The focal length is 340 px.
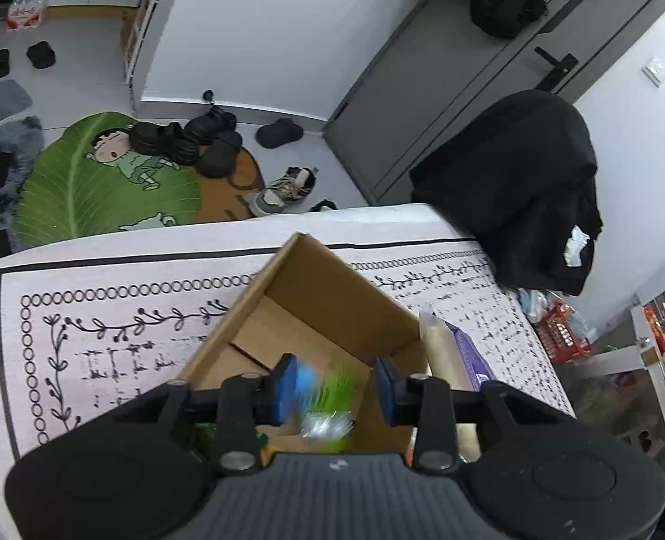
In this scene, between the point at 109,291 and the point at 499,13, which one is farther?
the point at 499,13

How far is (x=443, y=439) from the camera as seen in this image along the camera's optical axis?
66 mm

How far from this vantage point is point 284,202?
1.053 meters

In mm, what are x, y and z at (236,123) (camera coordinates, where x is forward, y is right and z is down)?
(1191, -372, -569)

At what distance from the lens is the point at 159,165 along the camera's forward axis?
91.5cm

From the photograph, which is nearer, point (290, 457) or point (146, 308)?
point (290, 457)

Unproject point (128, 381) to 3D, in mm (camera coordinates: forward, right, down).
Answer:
(221, -161, 87)

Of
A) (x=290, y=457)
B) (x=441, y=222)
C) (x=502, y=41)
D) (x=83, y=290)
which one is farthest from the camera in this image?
(x=502, y=41)

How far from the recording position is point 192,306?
288 millimetres

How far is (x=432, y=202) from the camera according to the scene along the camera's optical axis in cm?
64.6

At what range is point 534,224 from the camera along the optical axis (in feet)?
1.780

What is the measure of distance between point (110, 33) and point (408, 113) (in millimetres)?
1602

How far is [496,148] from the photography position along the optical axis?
0.563 meters

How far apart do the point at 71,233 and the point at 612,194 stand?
1488 mm

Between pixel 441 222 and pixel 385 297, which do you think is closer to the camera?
pixel 385 297

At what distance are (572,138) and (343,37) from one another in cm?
102.8

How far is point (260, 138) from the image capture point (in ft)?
4.130

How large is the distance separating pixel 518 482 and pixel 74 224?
932mm

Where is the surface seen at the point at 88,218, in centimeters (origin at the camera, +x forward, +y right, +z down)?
(69.3, -62.4, -13.7)

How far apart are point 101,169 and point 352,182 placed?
1016mm

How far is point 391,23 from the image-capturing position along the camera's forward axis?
1.135 m

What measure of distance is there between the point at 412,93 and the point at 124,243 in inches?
49.71

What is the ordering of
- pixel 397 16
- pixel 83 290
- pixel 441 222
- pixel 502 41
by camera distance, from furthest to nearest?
pixel 397 16, pixel 502 41, pixel 441 222, pixel 83 290
